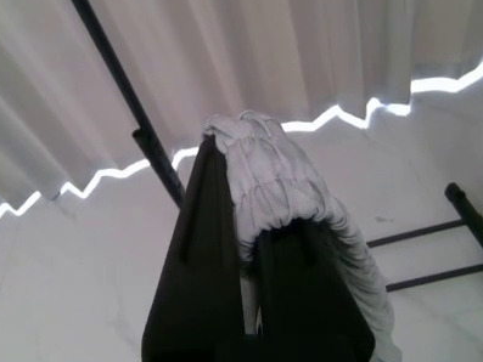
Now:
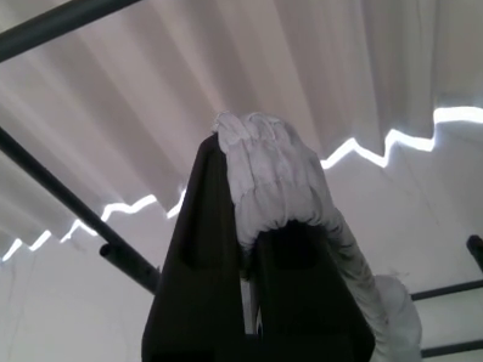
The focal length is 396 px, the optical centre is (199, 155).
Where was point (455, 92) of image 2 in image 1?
[429, 63]
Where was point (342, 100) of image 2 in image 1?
[330, 64]
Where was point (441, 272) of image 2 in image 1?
[421, 215]
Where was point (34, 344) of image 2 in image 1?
[19, 305]
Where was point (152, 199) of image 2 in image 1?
[145, 164]
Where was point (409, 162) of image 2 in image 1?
[388, 124]
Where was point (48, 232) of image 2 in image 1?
[37, 194]
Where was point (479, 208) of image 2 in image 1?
[452, 161]
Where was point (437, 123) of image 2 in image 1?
[413, 92]
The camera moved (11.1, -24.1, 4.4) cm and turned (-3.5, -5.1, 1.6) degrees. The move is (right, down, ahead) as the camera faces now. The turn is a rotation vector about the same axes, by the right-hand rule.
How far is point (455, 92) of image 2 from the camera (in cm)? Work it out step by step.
Match in image 1: (429, 63)
Lens distortion: small
Corrected for the turn = (429, 63) rotated by (3.5, 5.1, -1.6) degrees = (480, 23)
Shift in y = 23 - 92 = -69 px
Pixels from centre = 23 - 155 = -132 px
Depth = (focal length · move down - pixels from centre · move ahead) / shift = (396 · (-24.1) - (-132) · 4.4) / (-69) = (-9543.6 - (-580.8)) / (-69) = -8962.8 / (-69) = 129.9 cm
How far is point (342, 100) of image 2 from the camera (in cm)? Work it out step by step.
Match in image 1: (330, 64)
Lens distortion: small
Corrected for the turn = (330, 64) rotated by (3.5, 5.1, -1.6) degrees = (370, 30)
Shift in y = 30 - 100 = -70 px
Pixels from centre = 30 - 155 = -125 px
Depth = (focal length · move down - pixels from centre · move ahead) / shift = (396 · (-24.1) - (-125) · 4.4) / (-70) = (-9543.6 - (-550)) / (-70) = -8993.6 / (-70) = 128.5 cm
